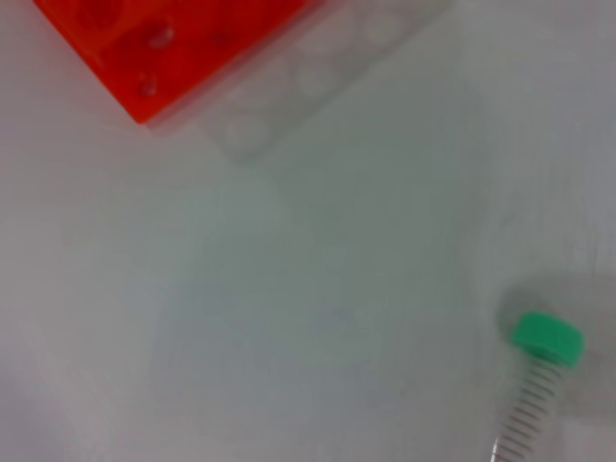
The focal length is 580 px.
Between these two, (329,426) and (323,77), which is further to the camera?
(323,77)

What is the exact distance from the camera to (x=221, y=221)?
23.5 centimetres

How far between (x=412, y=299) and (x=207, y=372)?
0.08 m

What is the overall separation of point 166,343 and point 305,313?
0.05 metres

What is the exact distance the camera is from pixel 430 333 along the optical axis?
21.7 cm

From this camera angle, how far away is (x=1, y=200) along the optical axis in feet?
0.79

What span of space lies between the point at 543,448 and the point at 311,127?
15.0 centimetres

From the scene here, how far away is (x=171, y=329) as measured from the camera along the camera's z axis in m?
0.22

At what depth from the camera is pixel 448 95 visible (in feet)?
0.82

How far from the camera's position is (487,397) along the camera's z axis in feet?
0.69

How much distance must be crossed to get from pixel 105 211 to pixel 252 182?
0.06m

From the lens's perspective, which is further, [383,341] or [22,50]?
[22,50]

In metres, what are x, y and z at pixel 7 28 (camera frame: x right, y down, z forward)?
(-0.141, -0.093, 0.269)

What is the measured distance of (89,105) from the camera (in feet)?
0.84

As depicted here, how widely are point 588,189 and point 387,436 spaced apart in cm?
12.4

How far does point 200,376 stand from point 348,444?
5.9 centimetres

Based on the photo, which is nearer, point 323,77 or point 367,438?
point 367,438

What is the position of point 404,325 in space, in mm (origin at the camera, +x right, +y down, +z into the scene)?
(34, 35, 218)

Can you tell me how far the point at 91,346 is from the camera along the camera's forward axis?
8.71 inches

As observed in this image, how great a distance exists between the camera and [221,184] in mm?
240

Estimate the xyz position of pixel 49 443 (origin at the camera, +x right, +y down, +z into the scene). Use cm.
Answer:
(-9.5, 7.6, 21.1)
